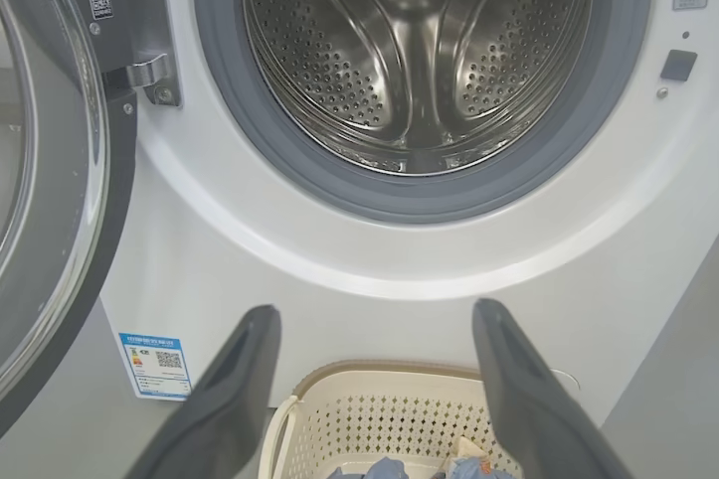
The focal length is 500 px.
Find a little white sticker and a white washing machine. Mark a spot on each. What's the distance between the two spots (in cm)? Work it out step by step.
Little white sticker: at (153, 355), depth ~ 52.3 cm
White washing machine: at (233, 96), depth ~ 37.7 cm
Offset in the image plane ~ 27.0 cm
Depth offset = 52.3 - 37.7 = 14.6 cm
Distance = sqrt(offset in the image plane**2 + depth offset**2) = sqrt(27.0**2 + 14.6**2) = 30.7 cm
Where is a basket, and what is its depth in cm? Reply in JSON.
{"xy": [365, 411], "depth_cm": 53.4}
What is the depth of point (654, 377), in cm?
70.1
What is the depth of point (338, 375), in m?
0.504
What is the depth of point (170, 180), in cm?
40.4
